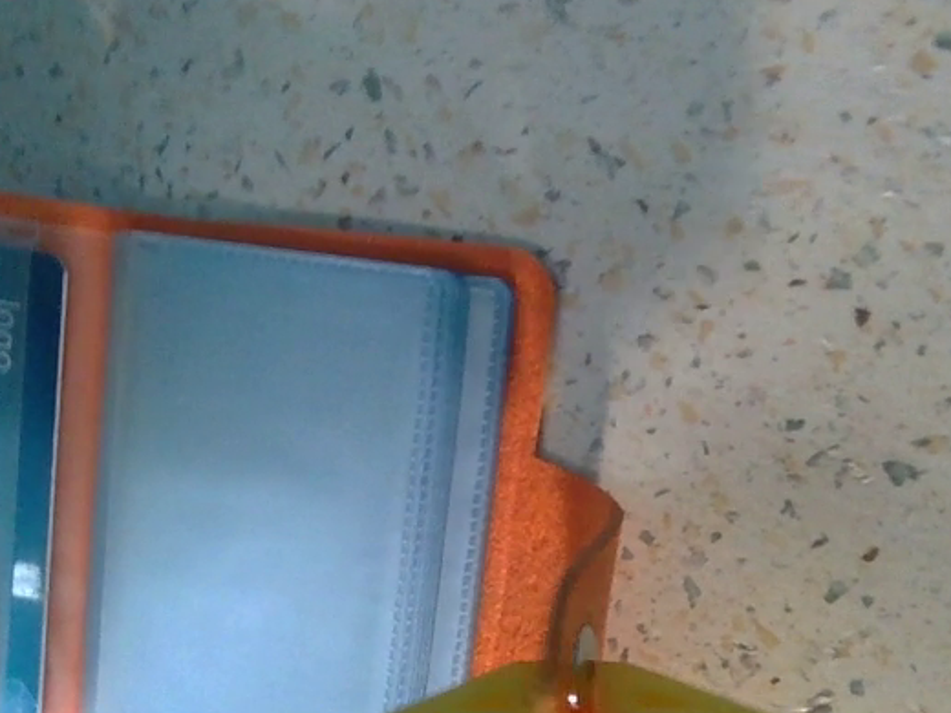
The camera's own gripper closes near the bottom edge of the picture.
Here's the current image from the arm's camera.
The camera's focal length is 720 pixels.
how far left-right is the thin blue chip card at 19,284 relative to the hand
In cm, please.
About 9.1 centimetres to the left.

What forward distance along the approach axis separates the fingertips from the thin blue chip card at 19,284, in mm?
47 millimetres or so.

